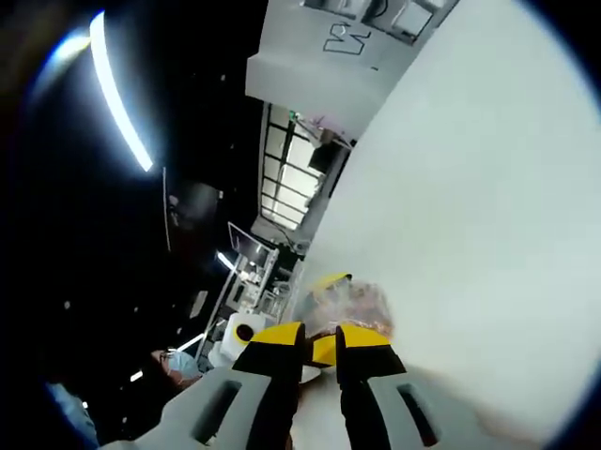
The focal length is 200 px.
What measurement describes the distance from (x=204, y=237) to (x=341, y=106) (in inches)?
145.22

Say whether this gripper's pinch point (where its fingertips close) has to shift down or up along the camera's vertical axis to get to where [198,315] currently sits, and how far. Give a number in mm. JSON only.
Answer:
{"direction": "down", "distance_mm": 2319}

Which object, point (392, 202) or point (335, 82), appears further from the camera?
point (335, 82)

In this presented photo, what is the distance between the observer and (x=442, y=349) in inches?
2.39

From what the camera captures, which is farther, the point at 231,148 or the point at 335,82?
the point at 231,148

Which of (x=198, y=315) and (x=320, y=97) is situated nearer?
(x=320, y=97)

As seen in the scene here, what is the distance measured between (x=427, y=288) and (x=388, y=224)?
9.7cm

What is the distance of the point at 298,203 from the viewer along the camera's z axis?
5.291 meters

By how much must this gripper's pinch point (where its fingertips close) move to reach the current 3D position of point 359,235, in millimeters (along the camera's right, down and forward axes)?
(49, -52, 124)

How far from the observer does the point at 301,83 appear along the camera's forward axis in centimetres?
216.8

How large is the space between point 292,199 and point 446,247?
5.243 metres

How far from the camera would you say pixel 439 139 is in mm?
138

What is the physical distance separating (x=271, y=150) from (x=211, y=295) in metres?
4.147

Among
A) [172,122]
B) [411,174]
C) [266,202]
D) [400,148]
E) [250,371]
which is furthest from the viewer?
[266,202]

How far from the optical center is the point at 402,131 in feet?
0.838

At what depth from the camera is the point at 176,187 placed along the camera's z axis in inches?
103.05

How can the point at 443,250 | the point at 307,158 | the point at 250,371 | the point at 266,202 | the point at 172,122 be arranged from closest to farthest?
the point at 250,371 → the point at 443,250 → the point at 172,122 → the point at 307,158 → the point at 266,202

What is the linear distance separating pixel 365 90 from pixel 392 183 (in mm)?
2606

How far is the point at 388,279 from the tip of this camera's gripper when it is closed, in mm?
50

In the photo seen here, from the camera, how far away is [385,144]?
0.322 metres

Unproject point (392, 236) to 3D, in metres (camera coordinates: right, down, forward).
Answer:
(0.069, 0.003, 0.160)

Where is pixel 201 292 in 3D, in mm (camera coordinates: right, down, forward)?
(-2985, 1584, 4568)

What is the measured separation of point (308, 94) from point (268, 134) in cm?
178.8

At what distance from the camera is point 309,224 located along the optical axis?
10.925 feet

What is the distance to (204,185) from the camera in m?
3.221

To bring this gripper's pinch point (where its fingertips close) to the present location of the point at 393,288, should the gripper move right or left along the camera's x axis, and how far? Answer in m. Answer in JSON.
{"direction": "right", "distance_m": 0.045}

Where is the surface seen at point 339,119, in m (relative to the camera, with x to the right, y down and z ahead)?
(0.387, -1.632, 2.483)
